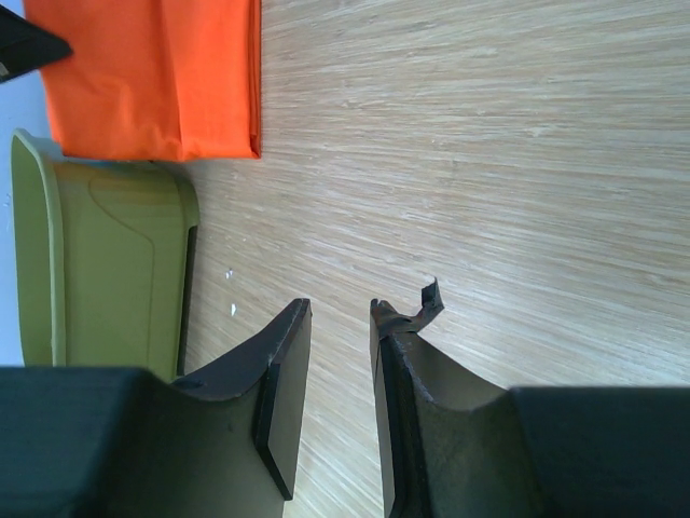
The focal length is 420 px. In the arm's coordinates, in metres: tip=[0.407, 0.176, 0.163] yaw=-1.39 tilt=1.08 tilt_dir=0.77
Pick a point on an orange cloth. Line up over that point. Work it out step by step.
Orange cloth: at (159, 83)
Going straight down, the gripper lands at: (519, 281)
Error right in the image ≈ -0.364 m
Error up in the image ≈ 0.188 m
Image right, in the arm's axes = (cos(yaw), sin(yaw)) = (cos(-1.39), sin(-1.39)) = (0.180, -0.984)
Image up, in the arm's axes = (-sin(yaw), cos(yaw)) = (0.984, 0.180)
Move = error right * image right + error up * image up = -0.364 * (0.180, -0.984) + 0.188 * (0.984, 0.180) = (0.119, 0.392) m
New position = tip + move = (0.407, 0.176) + (0.119, 0.392) = (0.526, 0.568) m
Distance to move = sqrt(0.119^2 + 0.392^2) = 0.410 m
Lined up already (within 0.02 m)? 0.410 >= 0.02, so no
